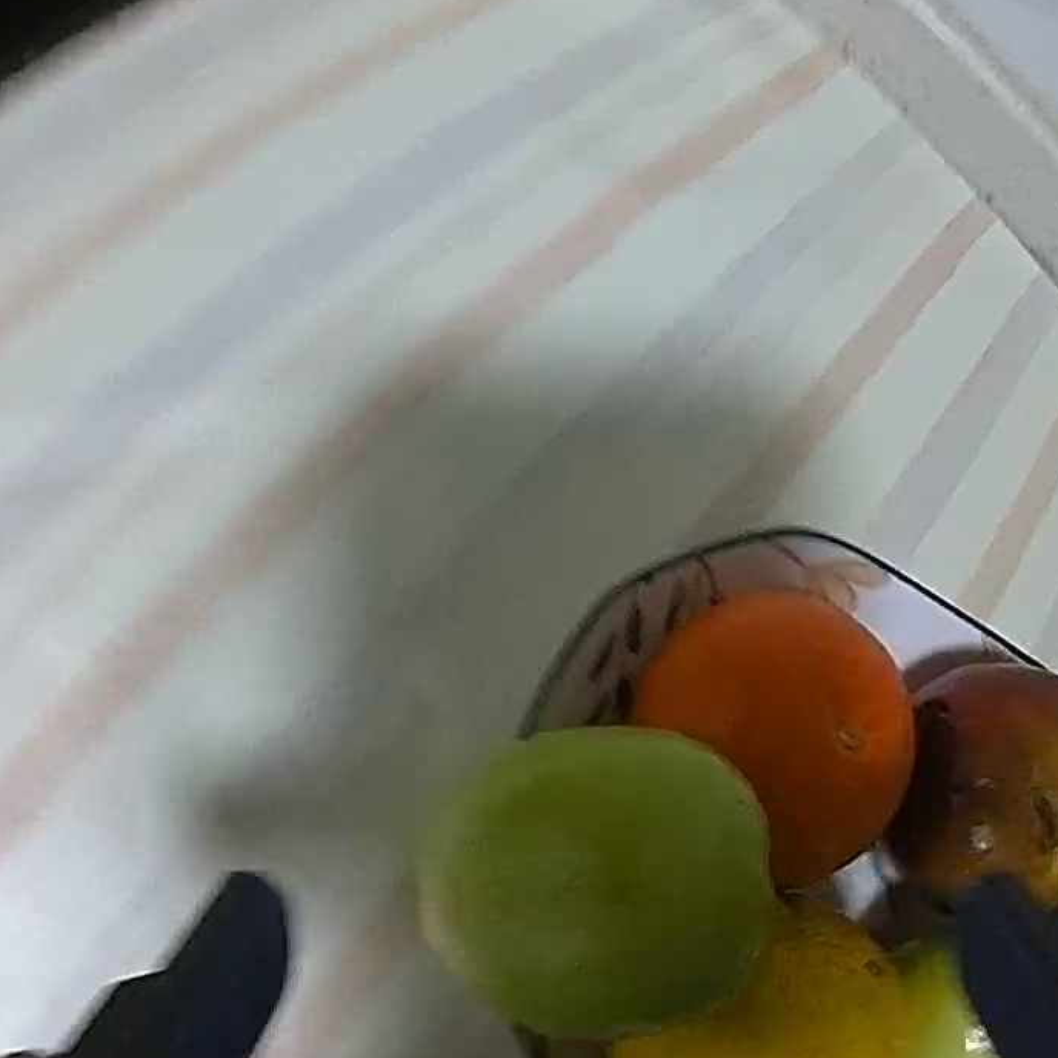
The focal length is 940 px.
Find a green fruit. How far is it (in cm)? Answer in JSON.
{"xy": [597, 878], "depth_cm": 13.6}
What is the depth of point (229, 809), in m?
0.191
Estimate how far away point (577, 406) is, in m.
0.240
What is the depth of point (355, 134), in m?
0.227
